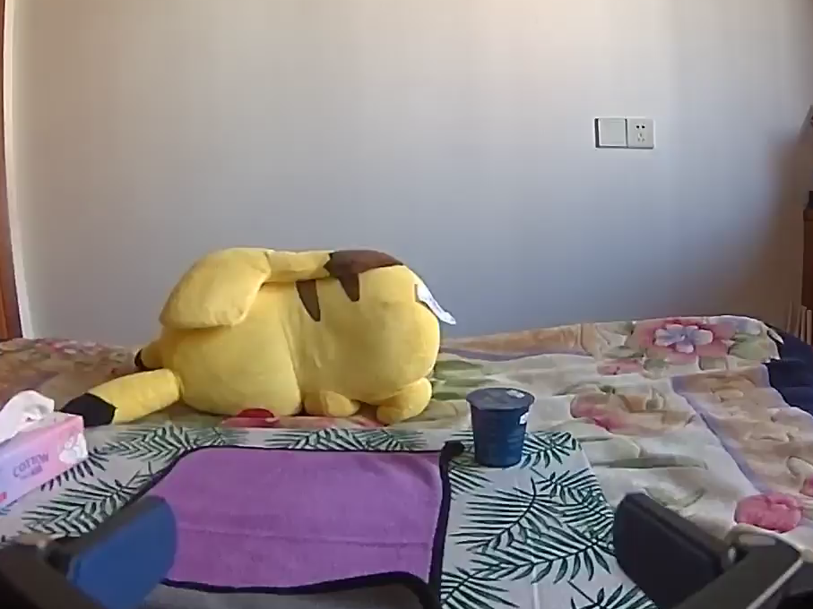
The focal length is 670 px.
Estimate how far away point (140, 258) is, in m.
1.909
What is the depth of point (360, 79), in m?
1.728
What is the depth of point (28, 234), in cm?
192.4
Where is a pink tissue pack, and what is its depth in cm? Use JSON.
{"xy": [38, 454], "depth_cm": 58.5}
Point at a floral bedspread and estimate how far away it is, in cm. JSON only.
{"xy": [675, 414], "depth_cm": 79.8}
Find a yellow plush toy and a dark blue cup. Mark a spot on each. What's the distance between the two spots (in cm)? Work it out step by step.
Yellow plush toy: at (327, 333), depth ≈ 84.5 cm
Dark blue cup: at (496, 409), depth ≈ 63.0 cm
Offset in the image plane ≈ 19.9 cm
Depth offset = 84.5 − 63.0 = 21.5 cm
Distance = √(offset in the image plane² + depth offset²) = √(19.9² + 21.5²) = 29.3 cm
